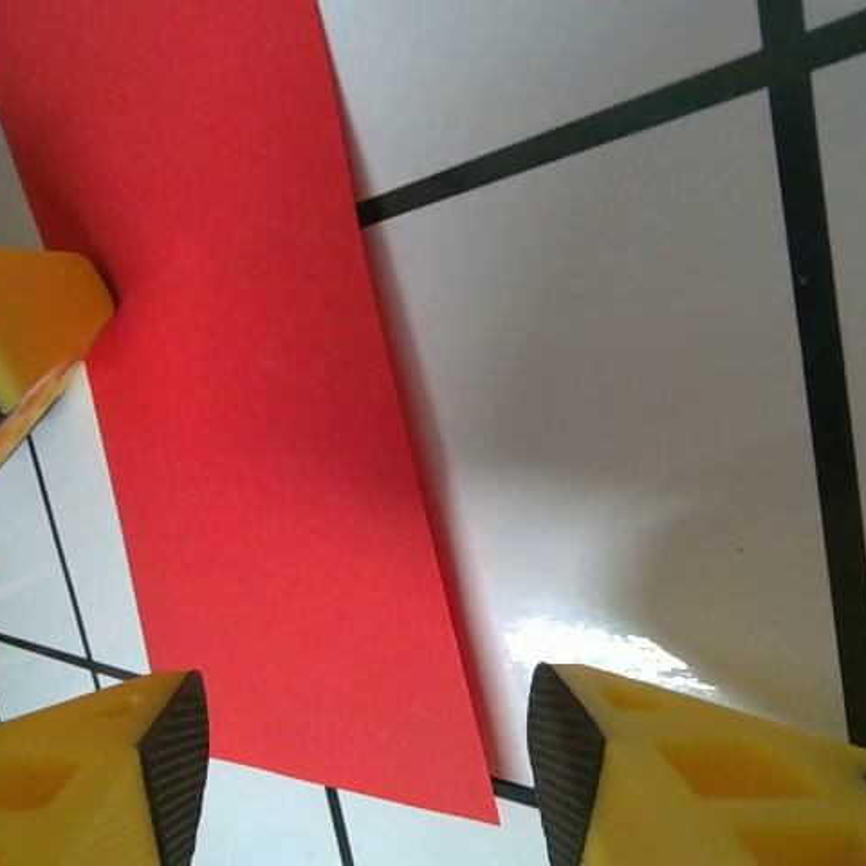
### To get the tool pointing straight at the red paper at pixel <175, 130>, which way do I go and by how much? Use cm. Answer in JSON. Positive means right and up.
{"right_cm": -3.7, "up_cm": 6.5}

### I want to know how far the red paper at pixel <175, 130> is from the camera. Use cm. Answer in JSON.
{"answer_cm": 13.7}

